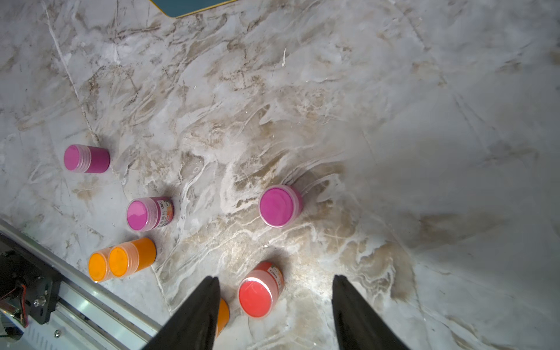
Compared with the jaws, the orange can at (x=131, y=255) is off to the left.
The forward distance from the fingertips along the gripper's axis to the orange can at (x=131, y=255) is 8.8 centimetres.
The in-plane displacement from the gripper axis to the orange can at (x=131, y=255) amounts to 15.7 centimetres left and 8.0 centimetres down.
